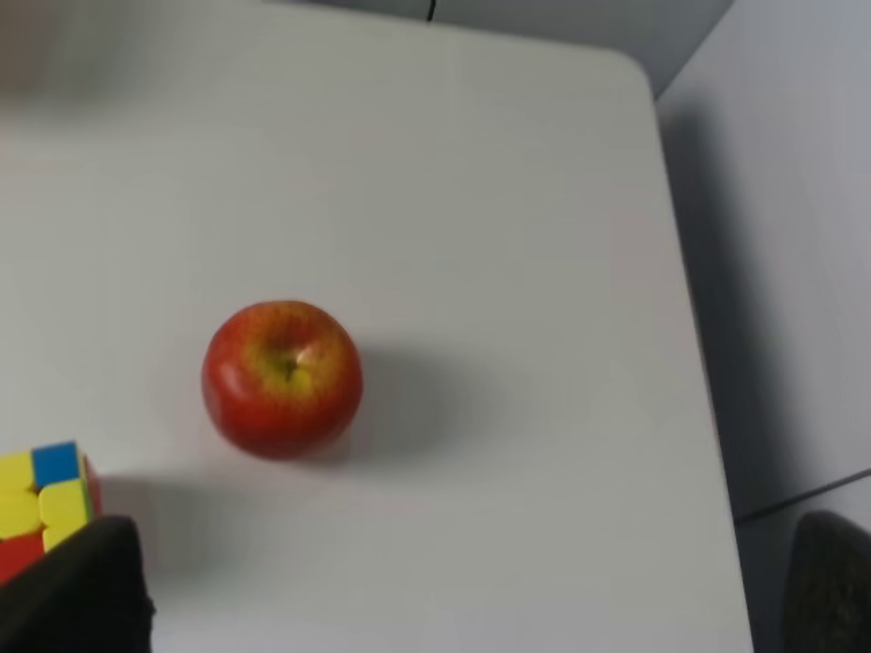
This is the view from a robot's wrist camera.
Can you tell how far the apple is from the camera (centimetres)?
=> 40.3cm
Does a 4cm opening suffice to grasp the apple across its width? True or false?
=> false
